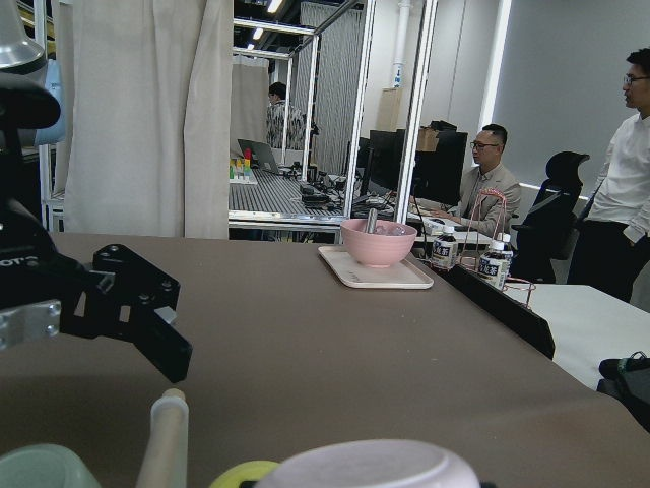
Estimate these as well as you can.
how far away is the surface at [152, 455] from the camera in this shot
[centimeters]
22 centimeters.

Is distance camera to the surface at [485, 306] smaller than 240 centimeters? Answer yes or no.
Yes.

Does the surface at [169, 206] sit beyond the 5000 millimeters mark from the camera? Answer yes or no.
No.

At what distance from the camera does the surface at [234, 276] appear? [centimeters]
103 centimeters.

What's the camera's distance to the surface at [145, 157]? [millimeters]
1780 millimeters.

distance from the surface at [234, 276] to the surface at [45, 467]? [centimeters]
81 centimeters.

